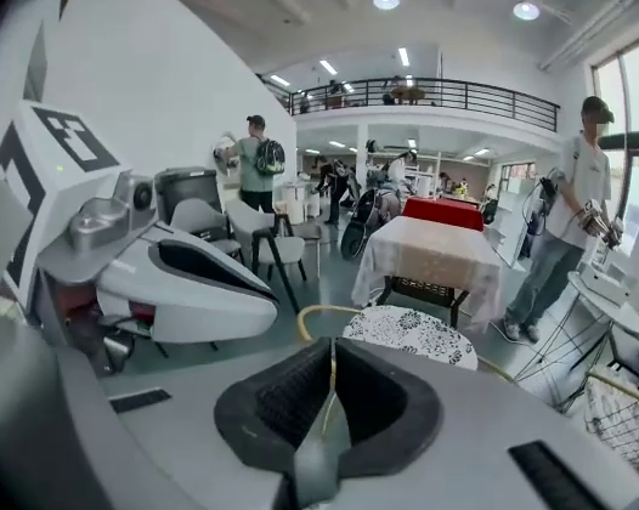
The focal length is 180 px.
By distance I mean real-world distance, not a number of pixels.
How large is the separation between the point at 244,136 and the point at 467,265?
10.424 ft

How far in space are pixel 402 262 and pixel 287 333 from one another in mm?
833

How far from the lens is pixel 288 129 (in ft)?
10.96

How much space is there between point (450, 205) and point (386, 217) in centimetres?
72.0

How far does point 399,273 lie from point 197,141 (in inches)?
101.49

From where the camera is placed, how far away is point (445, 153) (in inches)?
157.79

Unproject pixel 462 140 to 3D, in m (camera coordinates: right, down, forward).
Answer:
(3.609, -2.935, 3.402)

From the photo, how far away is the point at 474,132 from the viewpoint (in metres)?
2.81

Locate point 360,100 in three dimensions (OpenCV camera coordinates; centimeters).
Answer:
(102.1, -411.2, 388.1)

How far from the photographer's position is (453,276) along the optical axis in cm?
69.6

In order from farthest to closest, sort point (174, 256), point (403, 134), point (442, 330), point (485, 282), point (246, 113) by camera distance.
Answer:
point (403, 134), point (246, 113), point (485, 282), point (442, 330), point (174, 256)

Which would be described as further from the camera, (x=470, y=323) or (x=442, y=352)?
(x=470, y=323)

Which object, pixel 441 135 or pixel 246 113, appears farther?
pixel 441 135

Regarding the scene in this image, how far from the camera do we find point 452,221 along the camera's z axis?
54.48 inches

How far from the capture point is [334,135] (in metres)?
4.71

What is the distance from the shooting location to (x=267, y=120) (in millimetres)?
2805

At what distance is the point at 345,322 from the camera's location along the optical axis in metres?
1.23

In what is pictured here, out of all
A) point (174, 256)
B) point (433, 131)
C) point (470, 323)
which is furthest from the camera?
point (433, 131)

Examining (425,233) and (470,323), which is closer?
(470,323)

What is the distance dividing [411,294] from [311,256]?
54.17 inches

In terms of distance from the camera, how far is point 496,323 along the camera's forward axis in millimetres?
1027

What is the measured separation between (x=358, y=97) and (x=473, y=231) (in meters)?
5.03

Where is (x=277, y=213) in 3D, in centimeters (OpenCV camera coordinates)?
(-34.6, -34.2, 146.7)
